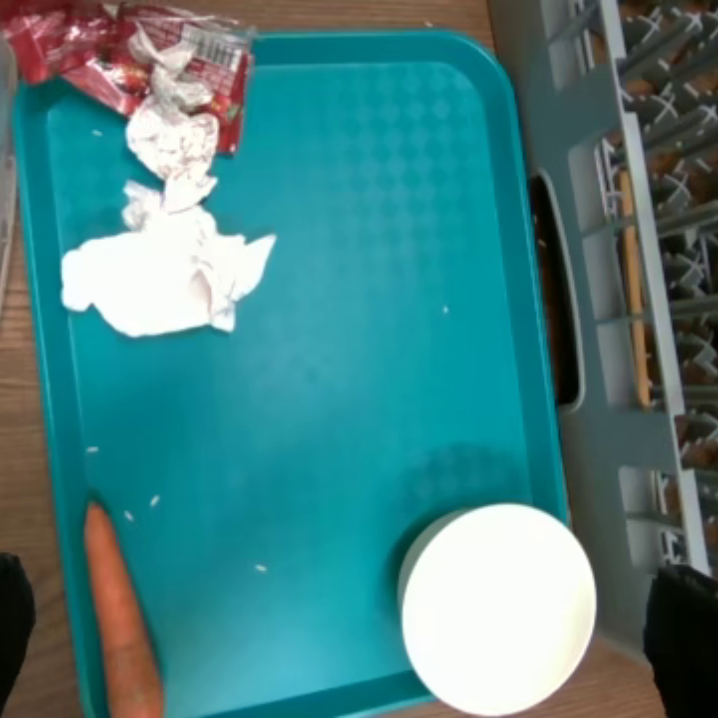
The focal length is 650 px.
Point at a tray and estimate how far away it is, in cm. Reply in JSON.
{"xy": [284, 439], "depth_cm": 39.0}
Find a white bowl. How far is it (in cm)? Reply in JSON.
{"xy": [495, 587], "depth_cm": 36.8}
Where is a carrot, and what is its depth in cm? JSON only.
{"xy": [132, 679], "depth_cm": 34.6}
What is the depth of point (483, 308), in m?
0.421
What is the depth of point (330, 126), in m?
0.403
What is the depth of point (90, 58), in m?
0.351
